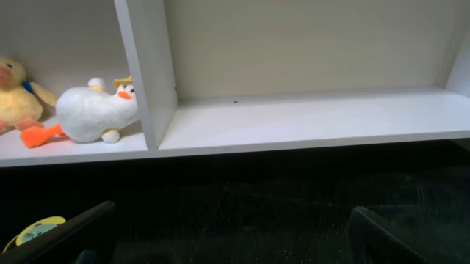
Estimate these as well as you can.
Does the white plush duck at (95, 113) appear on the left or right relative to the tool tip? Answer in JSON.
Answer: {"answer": "left"}
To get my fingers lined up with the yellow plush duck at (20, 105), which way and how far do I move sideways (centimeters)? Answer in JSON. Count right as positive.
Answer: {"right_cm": -34.4}
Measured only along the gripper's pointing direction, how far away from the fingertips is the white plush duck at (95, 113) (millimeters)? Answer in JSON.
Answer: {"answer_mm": 214}
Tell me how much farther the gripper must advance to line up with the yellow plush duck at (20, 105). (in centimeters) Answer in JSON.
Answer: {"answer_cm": 27.5}
